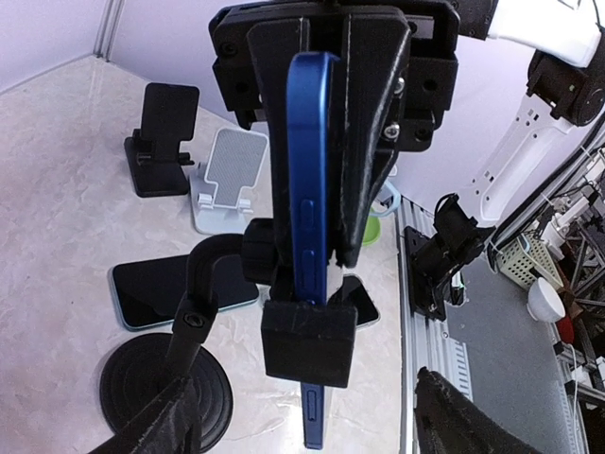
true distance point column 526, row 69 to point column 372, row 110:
63.1 cm
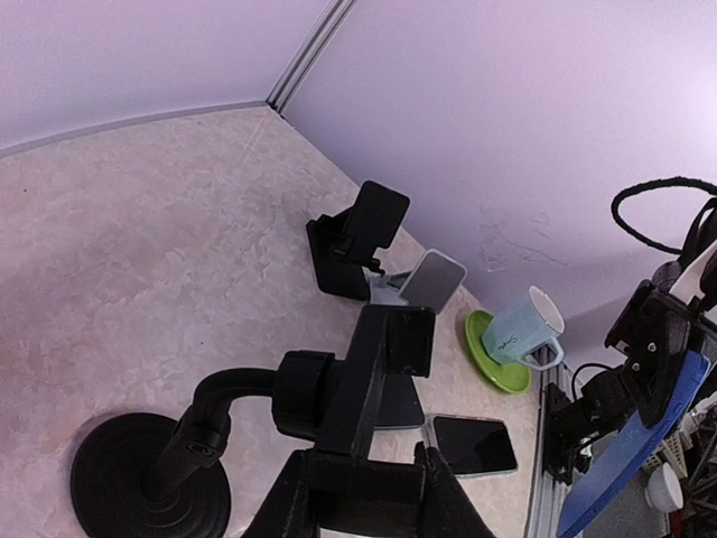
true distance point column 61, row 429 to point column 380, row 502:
25.1 cm
